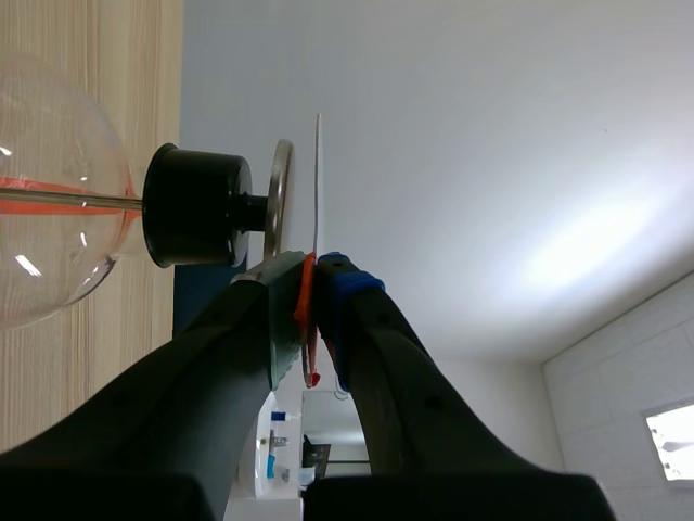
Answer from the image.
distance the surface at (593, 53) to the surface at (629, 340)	163.5 cm
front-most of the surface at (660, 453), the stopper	the stopper
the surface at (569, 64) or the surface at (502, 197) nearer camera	the surface at (569, 64)
